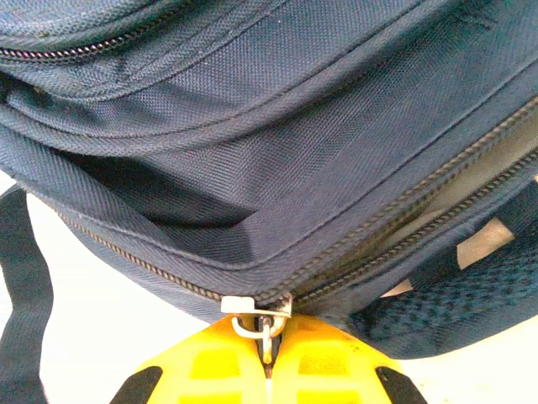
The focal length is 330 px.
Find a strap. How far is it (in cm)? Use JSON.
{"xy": [25, 268], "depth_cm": 19.1}
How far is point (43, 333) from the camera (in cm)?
18.1
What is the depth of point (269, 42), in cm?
9.4
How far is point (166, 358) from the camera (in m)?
0.066
